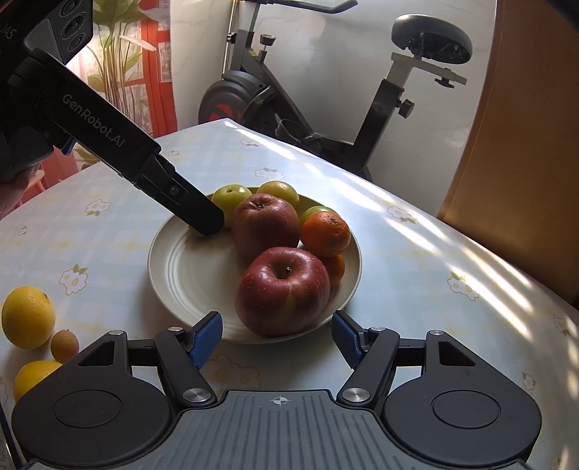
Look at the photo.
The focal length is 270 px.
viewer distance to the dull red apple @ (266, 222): 0.22m.
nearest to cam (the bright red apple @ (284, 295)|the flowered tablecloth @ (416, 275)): The bright red apple.
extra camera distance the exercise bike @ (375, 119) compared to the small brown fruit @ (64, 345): 0.50m.
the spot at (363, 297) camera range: 0.24m.
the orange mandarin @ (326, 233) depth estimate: 0.21m.
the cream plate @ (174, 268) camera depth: 0.25m.
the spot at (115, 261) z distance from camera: 0.26m.
